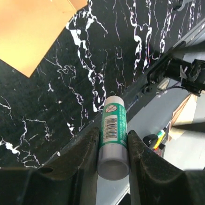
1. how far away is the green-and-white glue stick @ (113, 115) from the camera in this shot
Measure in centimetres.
15
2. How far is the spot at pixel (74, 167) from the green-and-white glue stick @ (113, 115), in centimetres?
8
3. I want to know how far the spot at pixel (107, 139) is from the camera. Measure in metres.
0.13
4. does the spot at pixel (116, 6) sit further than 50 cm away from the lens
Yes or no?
No
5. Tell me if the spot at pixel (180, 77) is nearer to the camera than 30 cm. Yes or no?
No
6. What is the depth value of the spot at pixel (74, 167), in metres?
0.08
